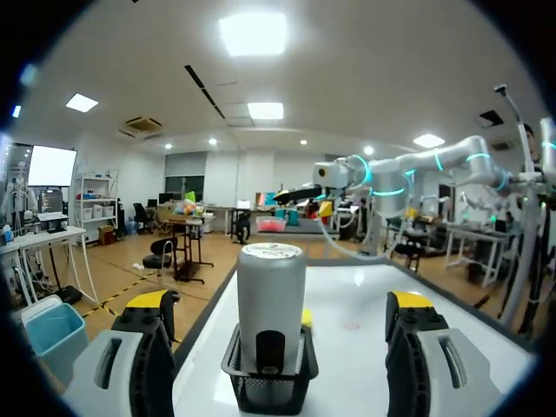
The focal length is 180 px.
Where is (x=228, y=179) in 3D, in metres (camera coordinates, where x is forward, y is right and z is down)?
(4.872, -1.472, -0.981)

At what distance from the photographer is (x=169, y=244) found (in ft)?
4.517

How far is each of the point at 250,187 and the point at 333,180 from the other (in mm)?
4631

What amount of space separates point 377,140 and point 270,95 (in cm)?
281.8

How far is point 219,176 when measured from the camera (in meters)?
4.846

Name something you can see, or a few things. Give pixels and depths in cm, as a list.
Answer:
- probe (270, 300): 10.4 cm

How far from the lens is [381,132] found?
328.7 centimetres

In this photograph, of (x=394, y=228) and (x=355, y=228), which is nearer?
(x=394, y=228)

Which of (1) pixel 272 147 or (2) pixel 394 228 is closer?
(2) pixel 394 228

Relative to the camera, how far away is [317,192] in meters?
0.491

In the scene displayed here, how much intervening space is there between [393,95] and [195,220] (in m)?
3.158

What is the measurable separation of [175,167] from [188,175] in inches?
22.03

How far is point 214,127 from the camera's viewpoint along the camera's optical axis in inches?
139.21

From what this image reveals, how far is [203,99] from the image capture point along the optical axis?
2.354m

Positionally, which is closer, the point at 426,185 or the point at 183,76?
the point at 183,76

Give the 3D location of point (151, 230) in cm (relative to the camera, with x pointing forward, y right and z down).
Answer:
(425.4, -370.3, 44.5)

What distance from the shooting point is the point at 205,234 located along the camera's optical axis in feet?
15.764

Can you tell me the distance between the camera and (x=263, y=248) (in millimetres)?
120
